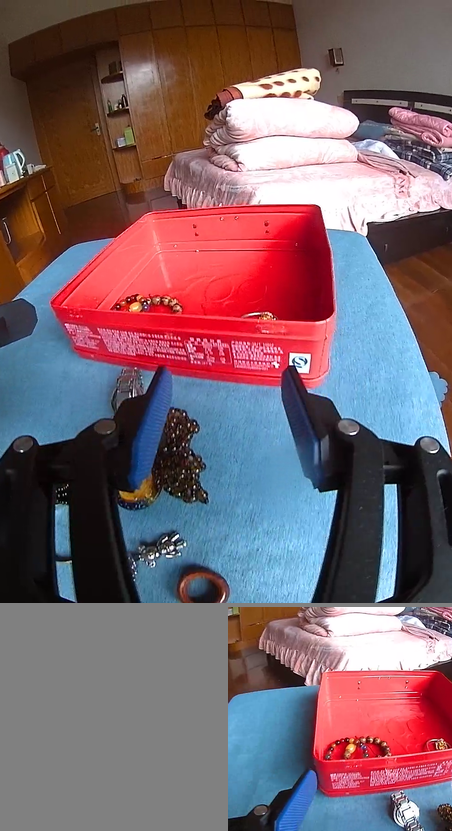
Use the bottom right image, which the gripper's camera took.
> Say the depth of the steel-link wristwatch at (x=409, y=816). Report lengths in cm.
18.6
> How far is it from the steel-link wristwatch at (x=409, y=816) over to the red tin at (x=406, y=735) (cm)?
15.7
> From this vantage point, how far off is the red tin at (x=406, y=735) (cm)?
31.4
